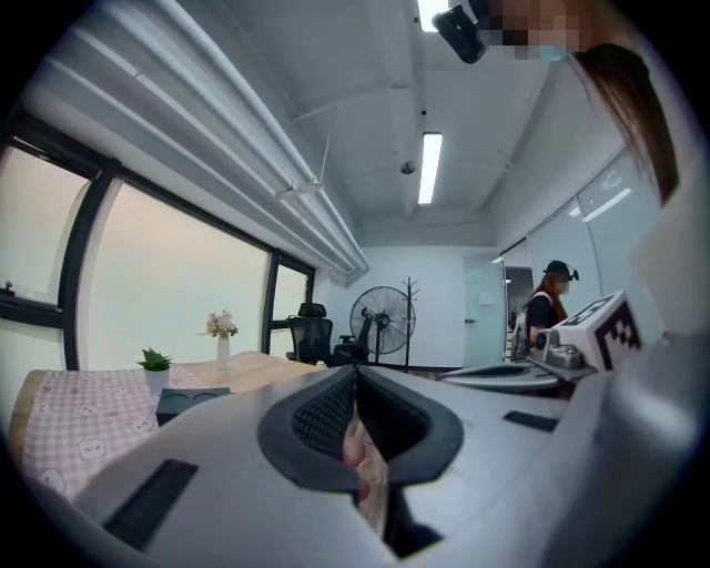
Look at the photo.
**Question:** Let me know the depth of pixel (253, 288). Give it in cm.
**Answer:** 166.3 centimetres

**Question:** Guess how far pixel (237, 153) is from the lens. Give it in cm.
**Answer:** 76.1 centimetres

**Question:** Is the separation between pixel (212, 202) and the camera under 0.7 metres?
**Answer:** No

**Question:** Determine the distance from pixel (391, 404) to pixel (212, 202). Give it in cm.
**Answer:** 149.3 centimetres

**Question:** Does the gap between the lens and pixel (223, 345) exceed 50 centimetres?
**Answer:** Yes

